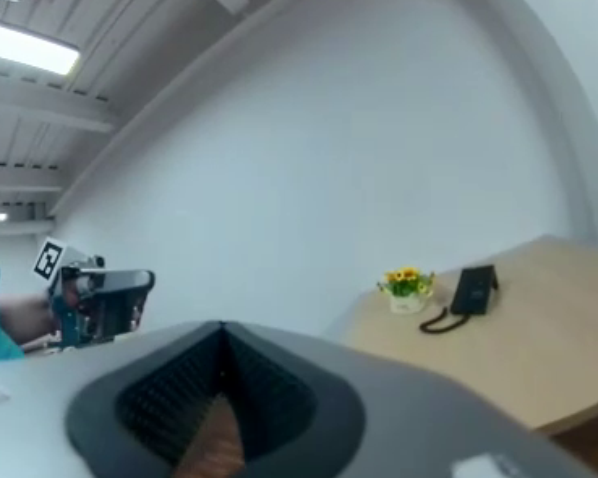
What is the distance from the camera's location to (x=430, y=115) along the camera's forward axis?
3.382ft

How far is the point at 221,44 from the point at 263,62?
329mm

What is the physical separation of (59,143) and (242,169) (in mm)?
2491

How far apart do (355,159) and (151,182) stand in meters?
1.554

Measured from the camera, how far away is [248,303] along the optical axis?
1554 millimetres

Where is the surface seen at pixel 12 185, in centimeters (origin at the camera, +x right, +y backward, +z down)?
(-349.4, -164.1, -59.1)

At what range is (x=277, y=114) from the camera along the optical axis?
1.260 metres

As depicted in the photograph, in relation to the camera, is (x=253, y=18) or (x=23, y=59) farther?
(x=253, y=18)

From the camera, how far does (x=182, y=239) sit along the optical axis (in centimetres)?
166.9

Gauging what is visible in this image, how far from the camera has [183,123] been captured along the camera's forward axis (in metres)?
1.483

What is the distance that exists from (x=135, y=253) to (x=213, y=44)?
74.15 inches

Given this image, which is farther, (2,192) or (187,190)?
(2,192)

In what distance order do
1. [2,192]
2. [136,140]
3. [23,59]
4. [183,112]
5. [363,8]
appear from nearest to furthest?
[23,59] → [363,8] → [183,112] → [136,140] → [2,192]

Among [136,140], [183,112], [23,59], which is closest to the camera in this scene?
[23,59]

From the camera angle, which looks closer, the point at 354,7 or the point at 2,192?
the point at 354,7

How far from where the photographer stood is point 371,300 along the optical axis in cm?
111.0

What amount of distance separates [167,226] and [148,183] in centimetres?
42.3

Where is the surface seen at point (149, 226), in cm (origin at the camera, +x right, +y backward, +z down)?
(-123.1, -178.4, -9.0)

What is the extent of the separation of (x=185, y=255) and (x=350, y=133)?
1373 mm

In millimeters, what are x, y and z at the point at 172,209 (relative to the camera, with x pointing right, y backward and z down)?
(-937, -1654, -211)

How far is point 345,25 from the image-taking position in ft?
3.411

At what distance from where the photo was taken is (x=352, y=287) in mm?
1303

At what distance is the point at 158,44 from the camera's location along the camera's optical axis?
1.293 m
